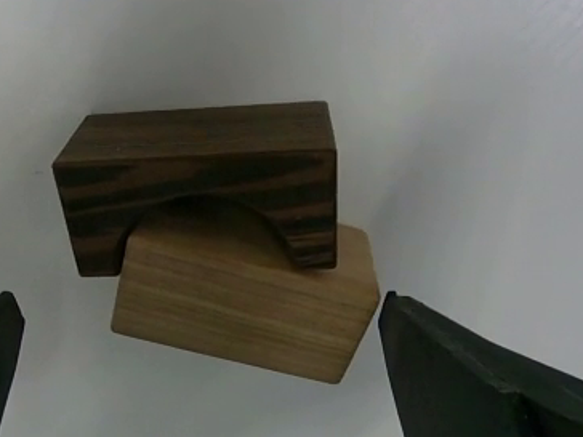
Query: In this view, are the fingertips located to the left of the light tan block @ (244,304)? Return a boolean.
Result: True
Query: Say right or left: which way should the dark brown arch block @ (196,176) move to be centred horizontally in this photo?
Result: Right
